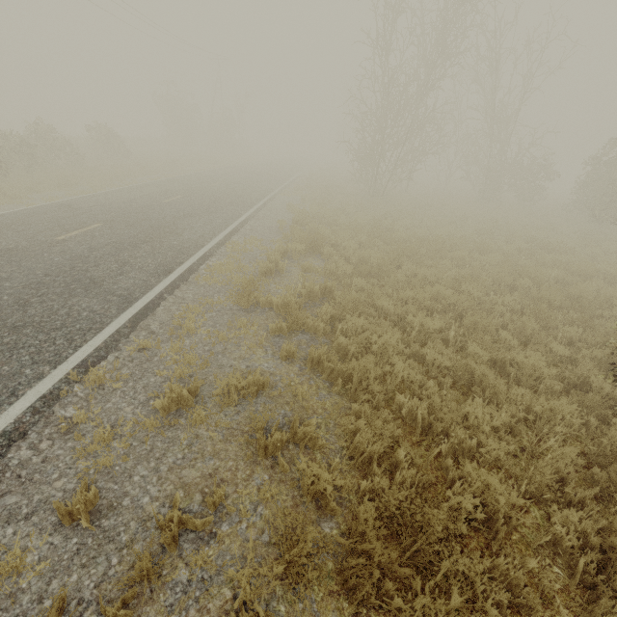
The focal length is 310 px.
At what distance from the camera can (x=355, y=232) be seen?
1269cm

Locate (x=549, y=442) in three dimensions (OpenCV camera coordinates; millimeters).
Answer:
(3064, 1713, 3930)

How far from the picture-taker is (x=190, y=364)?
475 cm

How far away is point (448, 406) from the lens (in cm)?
438

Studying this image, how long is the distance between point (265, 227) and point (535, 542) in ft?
37.9

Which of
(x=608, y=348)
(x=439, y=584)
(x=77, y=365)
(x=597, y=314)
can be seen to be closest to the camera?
(x=439, y=584)

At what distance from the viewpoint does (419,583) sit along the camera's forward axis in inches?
90.8

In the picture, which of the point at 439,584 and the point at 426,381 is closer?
the point at 439,584

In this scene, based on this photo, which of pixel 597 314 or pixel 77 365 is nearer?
pixel 77 365

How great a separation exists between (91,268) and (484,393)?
8206 millimetres

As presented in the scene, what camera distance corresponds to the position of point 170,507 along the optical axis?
2.97m

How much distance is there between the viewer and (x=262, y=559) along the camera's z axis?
2684 mm

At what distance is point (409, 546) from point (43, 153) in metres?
26.3

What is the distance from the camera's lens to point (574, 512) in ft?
10.1

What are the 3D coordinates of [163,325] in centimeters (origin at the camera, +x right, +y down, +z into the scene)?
(-265, 31, 563)

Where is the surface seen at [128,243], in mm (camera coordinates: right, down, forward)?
(-4945, -1790, 8484)

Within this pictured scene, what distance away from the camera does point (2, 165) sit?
46.1ft

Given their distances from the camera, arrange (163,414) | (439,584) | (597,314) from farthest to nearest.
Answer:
1. (597,314)
2. (163,414)
3. (439,584)

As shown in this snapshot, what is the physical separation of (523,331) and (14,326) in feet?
30.2

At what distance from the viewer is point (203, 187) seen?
17500 mm

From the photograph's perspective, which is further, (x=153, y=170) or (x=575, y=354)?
(x=153, y=170)

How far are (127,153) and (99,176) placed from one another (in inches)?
450
